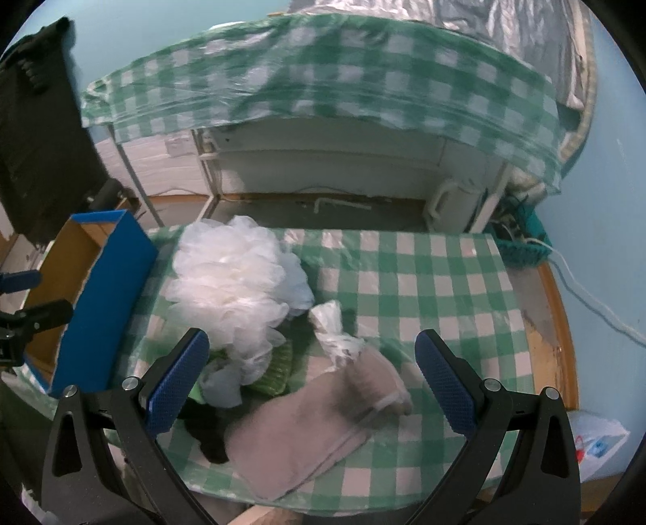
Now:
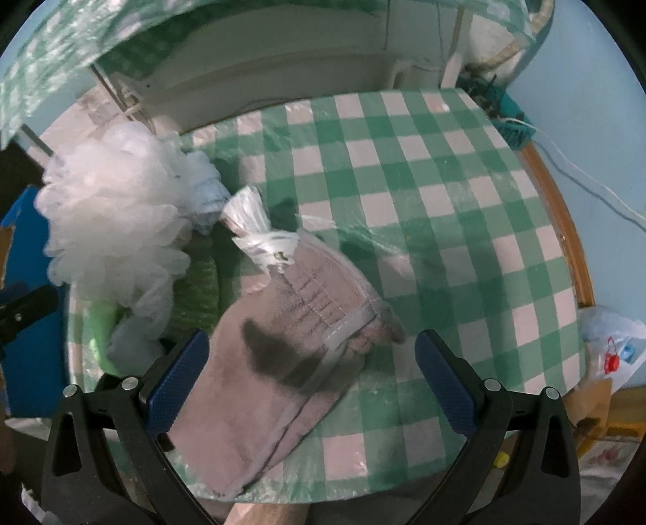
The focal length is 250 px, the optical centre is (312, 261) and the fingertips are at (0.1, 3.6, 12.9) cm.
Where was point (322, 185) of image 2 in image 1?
[375, 304]
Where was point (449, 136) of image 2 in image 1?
[470, 278]
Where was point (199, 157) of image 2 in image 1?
[295, 261]
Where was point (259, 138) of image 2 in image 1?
[337, 255]
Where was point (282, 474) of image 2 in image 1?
[312, 488]
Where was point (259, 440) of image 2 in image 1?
[309, 461]
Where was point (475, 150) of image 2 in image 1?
[486, 291]
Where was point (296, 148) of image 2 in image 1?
[363, 271]
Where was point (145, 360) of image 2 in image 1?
[235, 398]
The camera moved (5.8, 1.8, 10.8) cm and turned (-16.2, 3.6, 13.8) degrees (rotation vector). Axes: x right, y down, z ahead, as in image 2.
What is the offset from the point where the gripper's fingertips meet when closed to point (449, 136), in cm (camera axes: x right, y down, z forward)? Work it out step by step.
Match in image 1: (470, 278)
Lens distortion: too large to triangulate
Depth by eye: about 23.1 cm
Right of the camera: about 15.8 cm
Down from the camera: about -14.4 cm
Offset = (right, down, depth) - fingertips = (15.8, -14.4, 23.1) - (0.1, 3.6, 12.9) = (15.7, -18.0, 10.2) cm
Would closing now pinch that exact spot? no
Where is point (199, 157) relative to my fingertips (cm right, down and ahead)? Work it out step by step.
Match in image 1: (295, 261)
Lens distortion: too large to triangulate
Depth by eye: about 21.5 cm
Right of the camera: about -11.3 cm
Down from the camera: about -10.4 cm
Offset = (right, down, depth) - fingertips = (-11.3, -10.4, 21.5) - (0.1, 3.6, 12.9) = (-11.4, -14.0, 8.6) cm
Would closing now pinch that exact spot? no
